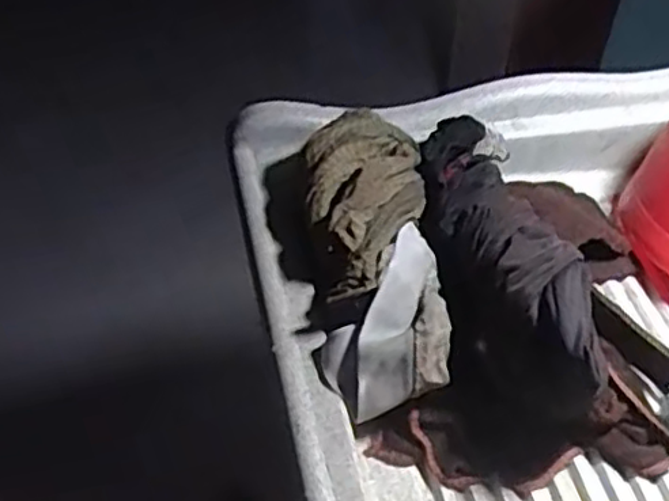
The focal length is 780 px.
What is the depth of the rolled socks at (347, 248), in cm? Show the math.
Opposite edges: (333, 119), (385, 414)
True size ≈ 20.0 cm
Size in pixels = √((385 - 333)² + (414 - 119)²) = 300 px
Distance = focal length · true size / size in pixels = 780 · 20.0 / 300 = 52.0 cm
